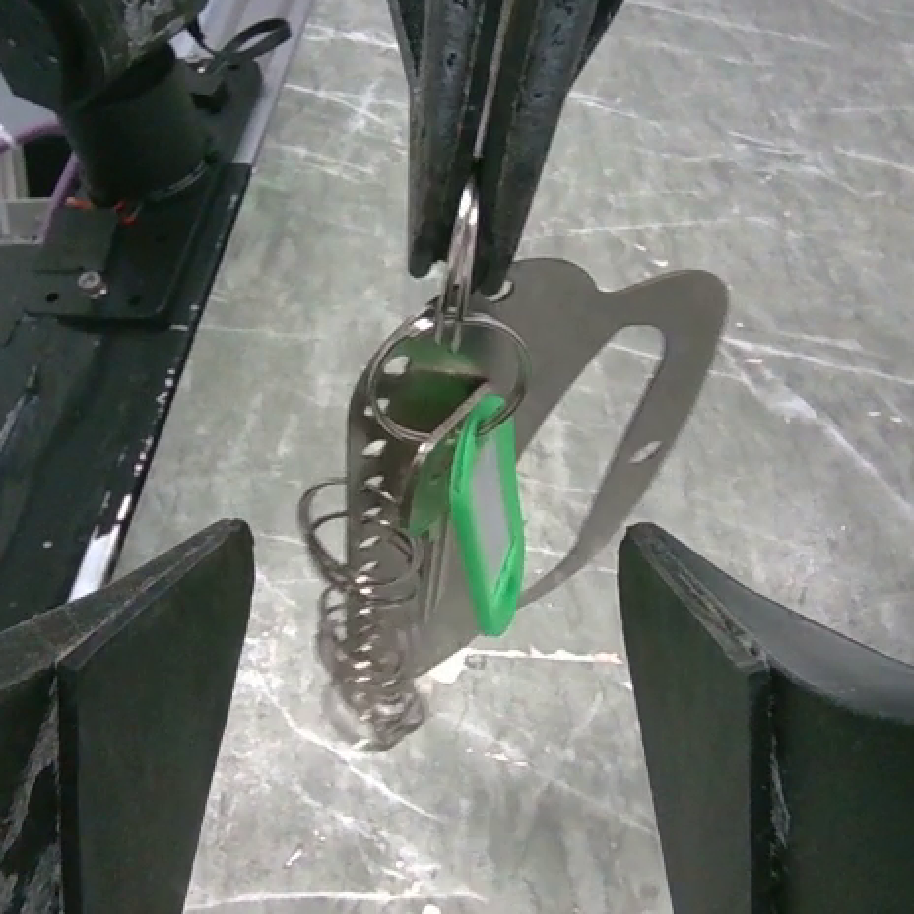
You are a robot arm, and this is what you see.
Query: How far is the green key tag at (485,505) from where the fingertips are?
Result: 0.020 metres
